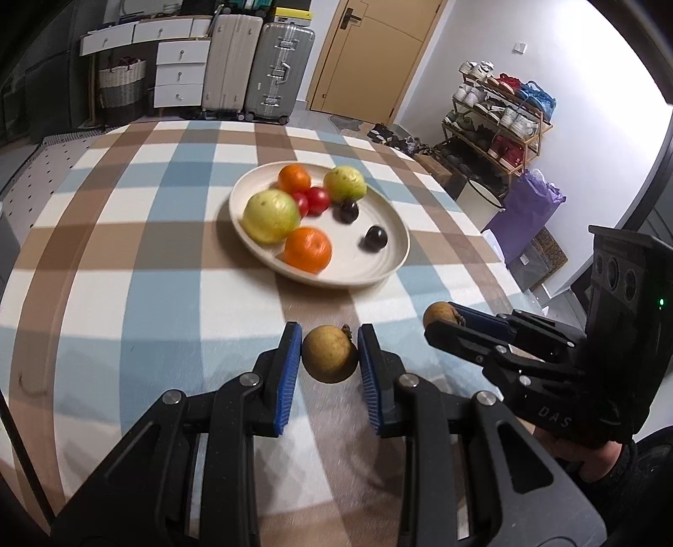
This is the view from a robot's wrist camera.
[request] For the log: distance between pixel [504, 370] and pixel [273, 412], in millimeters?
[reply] 120
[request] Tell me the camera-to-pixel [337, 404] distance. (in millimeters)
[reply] 163
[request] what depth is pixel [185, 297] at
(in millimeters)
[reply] 180
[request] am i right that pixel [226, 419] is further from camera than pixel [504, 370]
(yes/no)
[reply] No
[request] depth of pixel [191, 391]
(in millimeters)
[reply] 137
